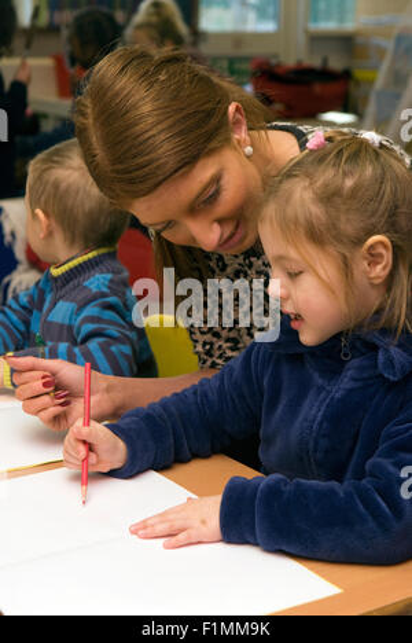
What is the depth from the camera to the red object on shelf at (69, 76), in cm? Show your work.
Edge pixels: (63, 54), (63, 98)
Physical size across the view ≈ 22.7 cm
Apparent size = 98 - 54 = 44 px
Focal length ≈ 870 px
Distance from the camera = focal length × physical size / apparent size = 870 × 22.7 / 44 = 448.8 cm
